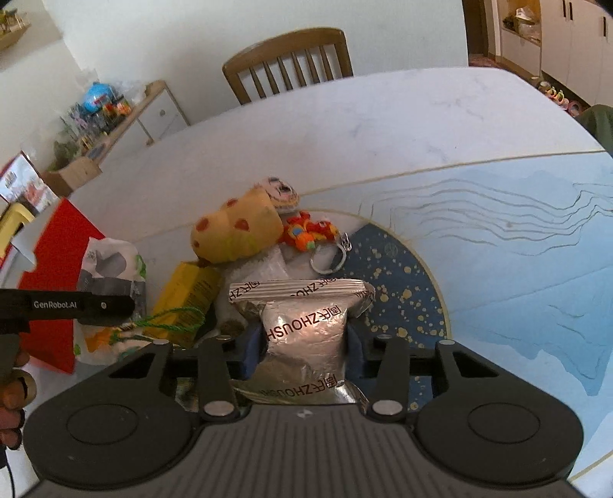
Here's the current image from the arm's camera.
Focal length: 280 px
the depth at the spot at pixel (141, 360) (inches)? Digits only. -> 3.0
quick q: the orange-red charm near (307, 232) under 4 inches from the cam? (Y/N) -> N
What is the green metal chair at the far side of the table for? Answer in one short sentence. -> The chair at the far side of the table is for sitting on, but it looks like brown wood rather than green metal.
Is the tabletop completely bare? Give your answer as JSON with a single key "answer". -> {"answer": "no"}
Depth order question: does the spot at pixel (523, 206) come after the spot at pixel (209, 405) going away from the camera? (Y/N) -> Y
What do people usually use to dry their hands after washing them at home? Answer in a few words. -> A hand towel
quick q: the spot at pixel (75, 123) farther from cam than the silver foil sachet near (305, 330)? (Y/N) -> Y
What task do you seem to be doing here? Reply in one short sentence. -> I seem to be picking up a shiny, crinkled packet from among the small items on a table.
